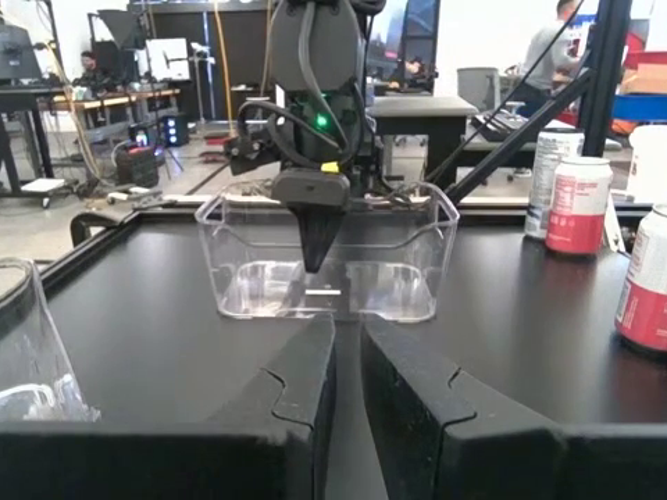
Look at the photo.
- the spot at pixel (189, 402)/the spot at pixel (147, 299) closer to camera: The spot at pixel (189, 402)
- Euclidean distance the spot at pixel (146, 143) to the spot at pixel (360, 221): 377.2cm
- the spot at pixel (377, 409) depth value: 9.1cm
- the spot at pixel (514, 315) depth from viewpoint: 48.8cm
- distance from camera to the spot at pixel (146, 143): 378.4cm
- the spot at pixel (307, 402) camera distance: 6.2cm
